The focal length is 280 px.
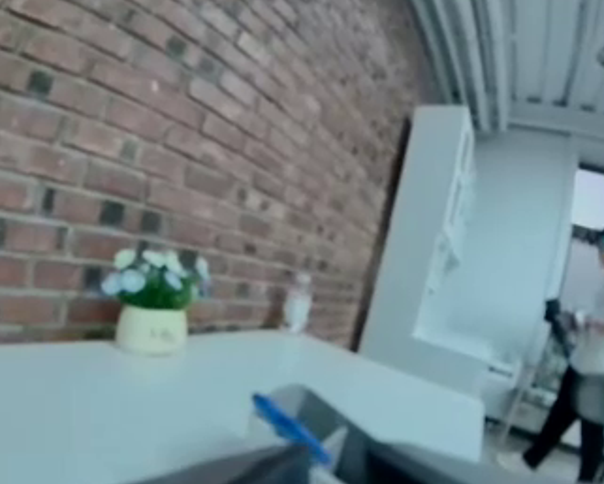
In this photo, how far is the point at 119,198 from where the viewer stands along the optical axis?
484 millimetres

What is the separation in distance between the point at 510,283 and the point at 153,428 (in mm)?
2420

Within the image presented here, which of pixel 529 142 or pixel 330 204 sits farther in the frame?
pixel 529 142

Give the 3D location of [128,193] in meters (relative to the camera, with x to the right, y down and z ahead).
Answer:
(-0.316, -0.099, 0.497)

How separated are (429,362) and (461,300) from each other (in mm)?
1216

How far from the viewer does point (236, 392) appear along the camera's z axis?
0.380 m

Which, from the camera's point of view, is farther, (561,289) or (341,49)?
(561,289)

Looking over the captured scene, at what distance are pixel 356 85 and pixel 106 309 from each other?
105.4cm

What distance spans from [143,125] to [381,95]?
1.012 meters

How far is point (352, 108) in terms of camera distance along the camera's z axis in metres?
1.030

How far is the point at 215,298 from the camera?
674 millimetres

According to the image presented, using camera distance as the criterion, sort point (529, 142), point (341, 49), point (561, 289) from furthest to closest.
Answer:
point (529, 142) > point (561, 289) > point (341, 49)

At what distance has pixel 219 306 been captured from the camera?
2.251ft

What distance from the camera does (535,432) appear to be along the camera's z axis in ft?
4.809

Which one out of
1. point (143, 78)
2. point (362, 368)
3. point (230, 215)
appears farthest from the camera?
point (230, 215)

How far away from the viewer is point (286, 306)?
802 mm

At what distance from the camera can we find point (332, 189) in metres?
1.003

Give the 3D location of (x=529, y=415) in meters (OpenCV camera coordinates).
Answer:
(1.789, 1.285, 1.531)

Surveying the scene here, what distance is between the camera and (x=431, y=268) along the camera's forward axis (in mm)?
1182

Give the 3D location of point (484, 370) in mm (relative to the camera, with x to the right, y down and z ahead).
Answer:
(742, 496, 929)

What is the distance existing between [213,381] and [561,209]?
267.2 cm

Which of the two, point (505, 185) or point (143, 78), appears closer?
point (143, 78)

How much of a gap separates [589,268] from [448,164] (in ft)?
6.287
